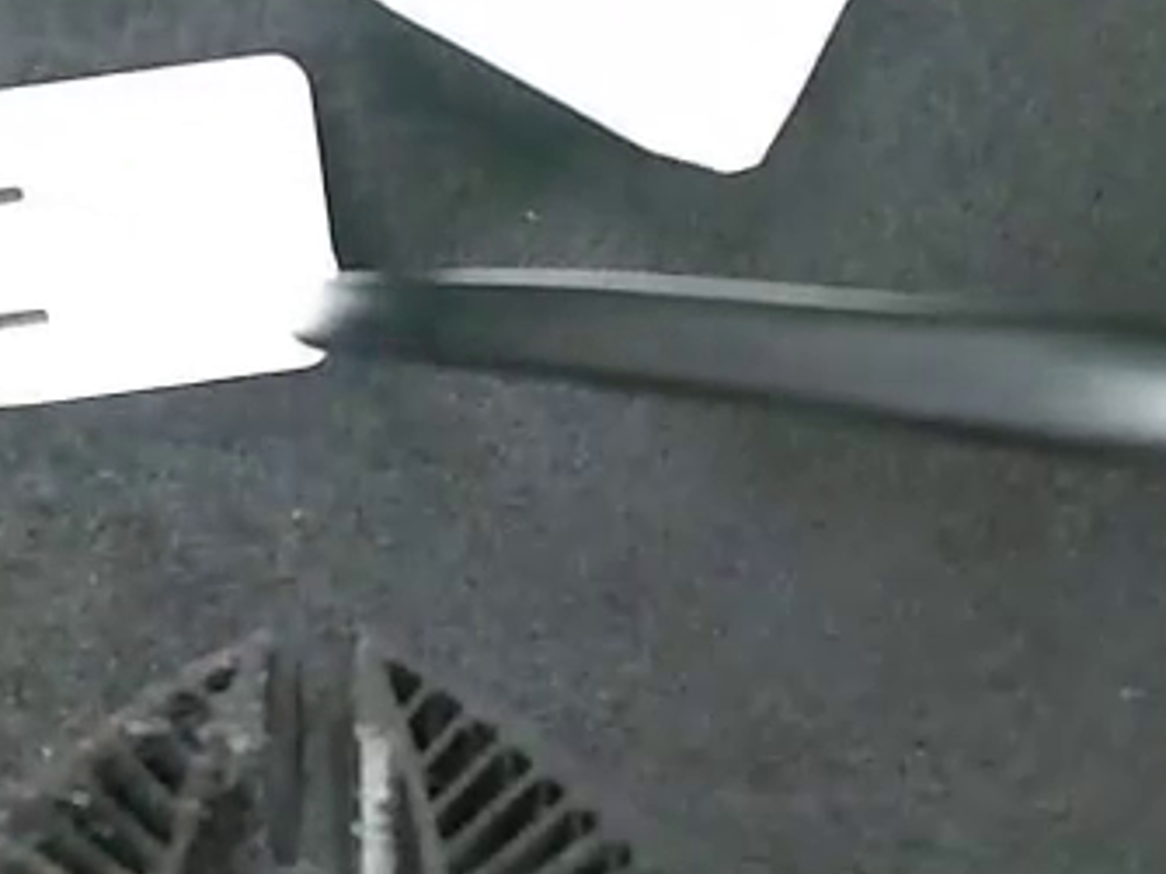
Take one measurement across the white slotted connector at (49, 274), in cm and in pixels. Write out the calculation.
Real size ≈ 2.9 cm
Edges: (26, 90), (66, 397)
Apparent size = √((66 − 26)² + (397 − 90)²) = 310 px
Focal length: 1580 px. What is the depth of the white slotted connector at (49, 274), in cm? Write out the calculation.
Distance from the camera = focal length × real size ÷ apparent size = 1580 × 2.9 ÷ 310 = 14.8 cm
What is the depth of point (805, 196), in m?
0.168
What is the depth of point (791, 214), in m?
0.168
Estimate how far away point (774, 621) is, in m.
0.184
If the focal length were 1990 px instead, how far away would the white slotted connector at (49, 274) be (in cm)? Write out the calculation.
Distance from the camera = focal length × real size ÷ apparent size = 1990 × 2.9 ÷ 310 = 18.6 cm
